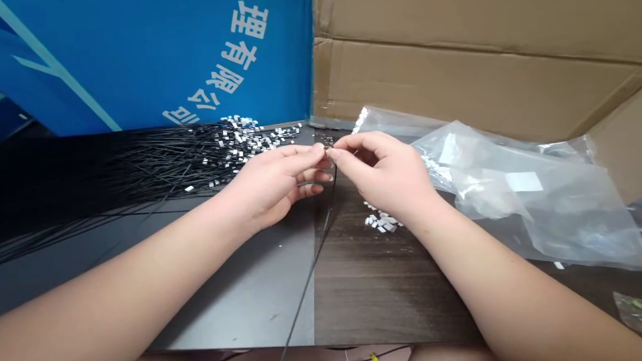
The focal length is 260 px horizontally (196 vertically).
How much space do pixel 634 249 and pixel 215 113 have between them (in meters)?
0.573

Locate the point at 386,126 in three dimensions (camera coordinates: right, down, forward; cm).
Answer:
(10.8, -11.5, 44.2)

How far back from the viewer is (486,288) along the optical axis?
205 millimetres

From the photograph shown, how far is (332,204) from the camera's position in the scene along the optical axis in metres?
0.356

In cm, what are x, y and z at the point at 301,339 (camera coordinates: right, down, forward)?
(-1.7, 18.3, 21.6)

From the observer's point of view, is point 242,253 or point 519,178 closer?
point 242,253

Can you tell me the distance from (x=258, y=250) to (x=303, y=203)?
0.332 feet

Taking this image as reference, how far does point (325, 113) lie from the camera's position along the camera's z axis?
48.3cm

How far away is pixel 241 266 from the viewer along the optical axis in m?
0.277

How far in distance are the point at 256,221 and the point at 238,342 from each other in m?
0.138

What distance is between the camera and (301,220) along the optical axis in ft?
1.079

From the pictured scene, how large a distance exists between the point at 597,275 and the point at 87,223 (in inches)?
23.62

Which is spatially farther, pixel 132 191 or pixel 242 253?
pixel 132 191

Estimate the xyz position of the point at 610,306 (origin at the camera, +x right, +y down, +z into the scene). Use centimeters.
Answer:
(29.8, 17.0, 24.8)

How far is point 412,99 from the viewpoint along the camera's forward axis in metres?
0.448

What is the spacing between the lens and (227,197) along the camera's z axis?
0.775 feet

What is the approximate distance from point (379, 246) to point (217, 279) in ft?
0.603

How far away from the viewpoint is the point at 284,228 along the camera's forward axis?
0.318 meters

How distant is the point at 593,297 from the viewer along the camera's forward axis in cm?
25.5

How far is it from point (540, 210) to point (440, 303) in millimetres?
194
